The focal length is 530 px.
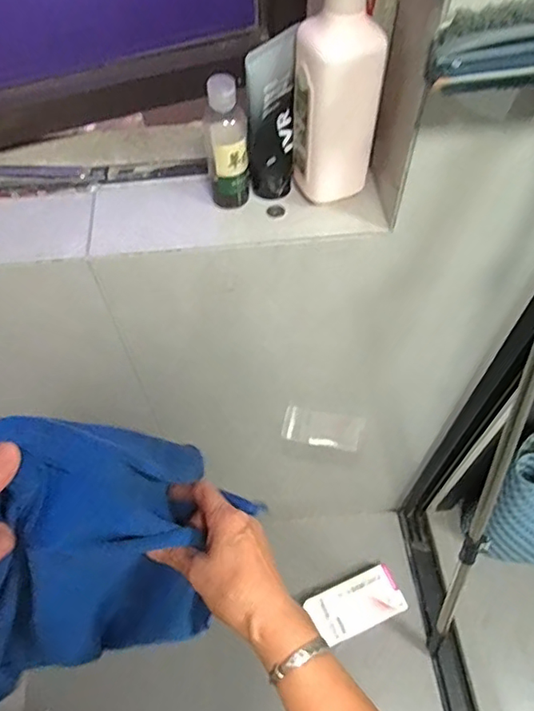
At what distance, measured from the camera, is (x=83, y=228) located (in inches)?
20.60

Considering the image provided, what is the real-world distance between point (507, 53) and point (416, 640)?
1162 mm

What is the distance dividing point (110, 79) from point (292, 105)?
0.25 metres

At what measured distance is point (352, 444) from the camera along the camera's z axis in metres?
1.35

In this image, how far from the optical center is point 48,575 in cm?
36.1

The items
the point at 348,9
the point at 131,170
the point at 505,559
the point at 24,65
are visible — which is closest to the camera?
the point at 348,9

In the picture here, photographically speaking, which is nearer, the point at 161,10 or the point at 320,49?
the point at 320,49

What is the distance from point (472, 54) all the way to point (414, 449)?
1.07 meters

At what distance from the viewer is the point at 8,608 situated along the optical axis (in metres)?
0.43

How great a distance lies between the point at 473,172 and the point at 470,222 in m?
0.06

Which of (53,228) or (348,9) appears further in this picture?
(53,228)

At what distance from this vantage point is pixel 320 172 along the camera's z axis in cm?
49.7

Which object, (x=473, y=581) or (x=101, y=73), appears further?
(x=473, y=581)

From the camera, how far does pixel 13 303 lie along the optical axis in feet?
1.86

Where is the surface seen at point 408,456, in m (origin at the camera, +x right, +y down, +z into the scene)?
(0.350, 0.251, 1.312)

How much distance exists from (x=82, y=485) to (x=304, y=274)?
331mm

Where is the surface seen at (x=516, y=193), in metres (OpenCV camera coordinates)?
(0.232, -0.151, 0.491)

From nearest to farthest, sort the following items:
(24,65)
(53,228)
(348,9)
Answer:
(348,9) → (53,228) → (24,65)

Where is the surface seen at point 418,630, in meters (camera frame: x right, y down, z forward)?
(0.333, 0.606, 1.161)

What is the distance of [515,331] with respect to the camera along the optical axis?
2.258 ft

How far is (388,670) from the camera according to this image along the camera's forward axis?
1.12m

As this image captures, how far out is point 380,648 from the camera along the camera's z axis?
113.7 cm

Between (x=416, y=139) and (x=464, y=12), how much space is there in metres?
0.10
